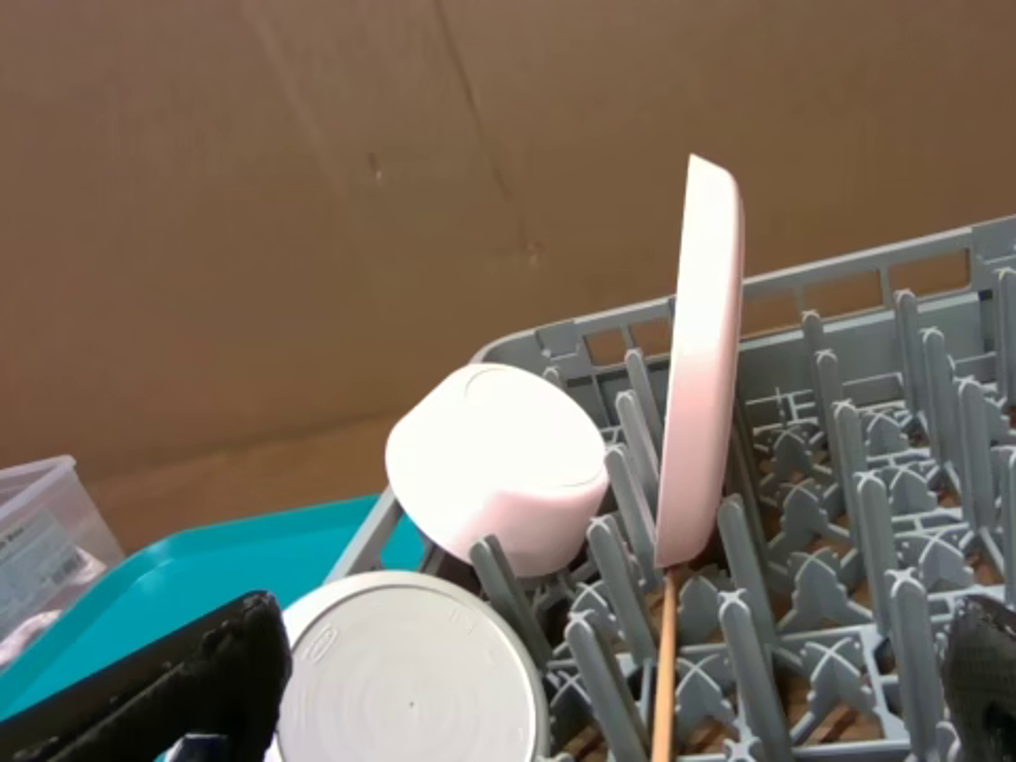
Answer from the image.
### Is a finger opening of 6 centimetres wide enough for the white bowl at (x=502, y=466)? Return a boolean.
False

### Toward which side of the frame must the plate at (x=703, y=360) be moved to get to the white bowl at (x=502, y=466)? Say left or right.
Left

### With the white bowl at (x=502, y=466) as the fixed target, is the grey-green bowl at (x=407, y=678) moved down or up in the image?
Up

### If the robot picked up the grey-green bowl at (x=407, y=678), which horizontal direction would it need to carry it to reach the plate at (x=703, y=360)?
Right

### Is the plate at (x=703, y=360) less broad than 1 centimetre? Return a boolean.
False

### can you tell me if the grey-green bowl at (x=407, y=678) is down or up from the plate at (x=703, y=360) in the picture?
Down

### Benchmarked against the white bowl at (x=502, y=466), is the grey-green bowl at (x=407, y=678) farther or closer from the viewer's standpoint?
Closer

